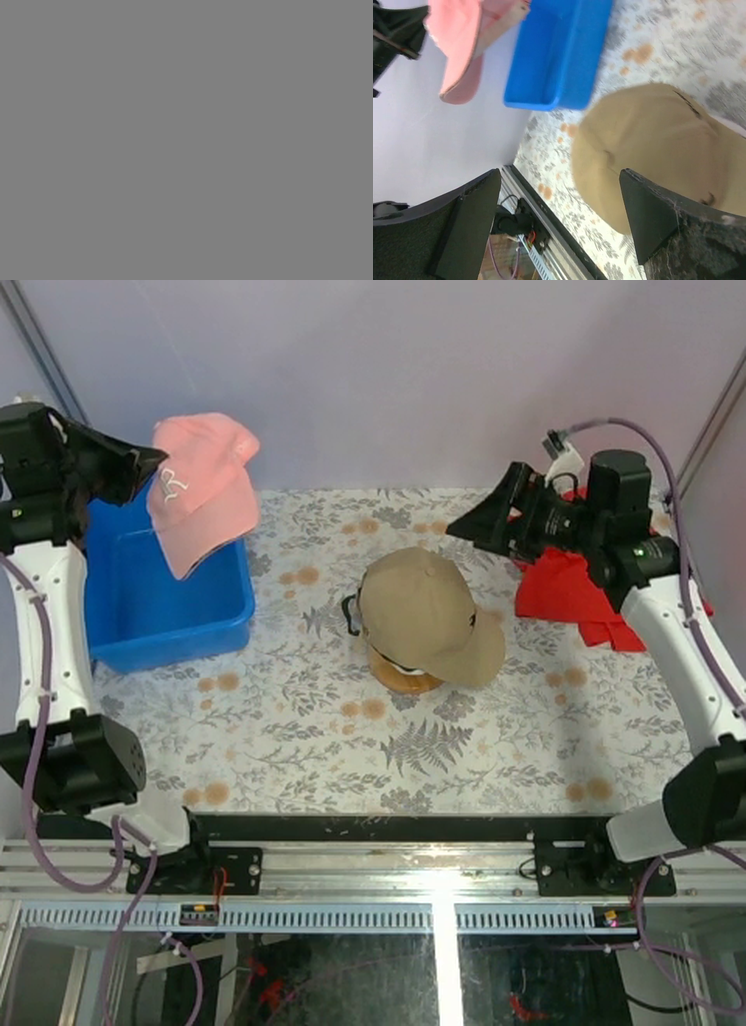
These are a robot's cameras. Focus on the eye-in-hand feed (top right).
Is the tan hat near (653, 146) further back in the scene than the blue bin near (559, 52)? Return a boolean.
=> False
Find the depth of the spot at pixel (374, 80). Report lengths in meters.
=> ~0.425 m
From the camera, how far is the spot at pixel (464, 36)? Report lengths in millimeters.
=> ~351 mm
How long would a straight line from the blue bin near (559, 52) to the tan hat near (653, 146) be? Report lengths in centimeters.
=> ~63.6 cm
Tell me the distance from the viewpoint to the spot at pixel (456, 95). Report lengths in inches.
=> ~14.8 in
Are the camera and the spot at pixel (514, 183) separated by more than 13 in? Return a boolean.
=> True
